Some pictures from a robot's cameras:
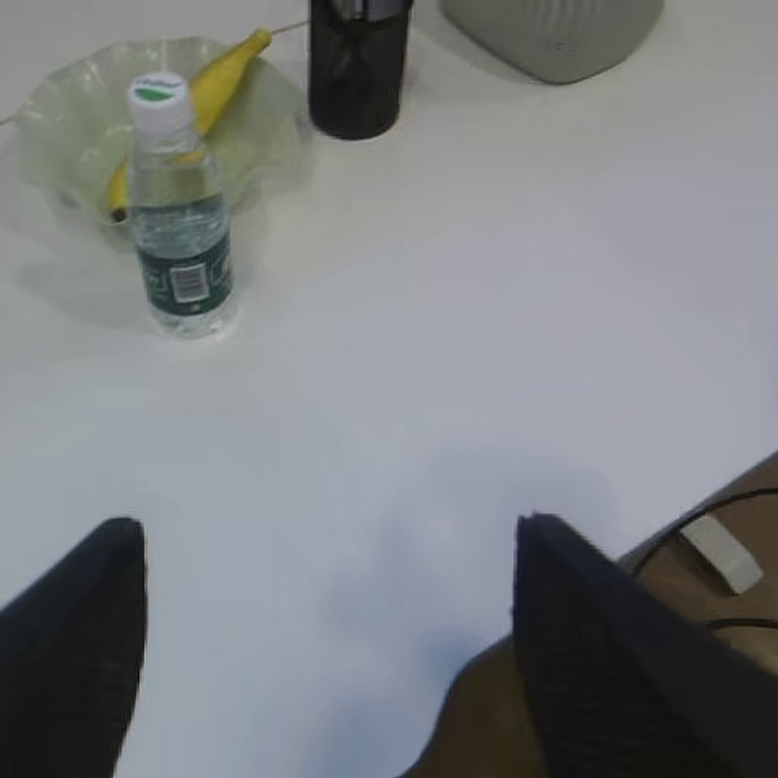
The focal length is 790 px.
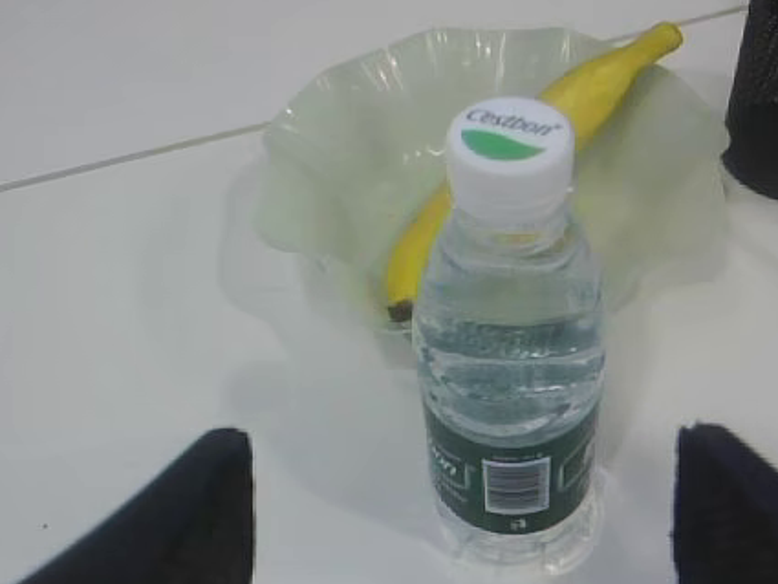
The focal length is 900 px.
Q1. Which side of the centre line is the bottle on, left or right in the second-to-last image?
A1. left

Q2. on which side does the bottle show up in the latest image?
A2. right

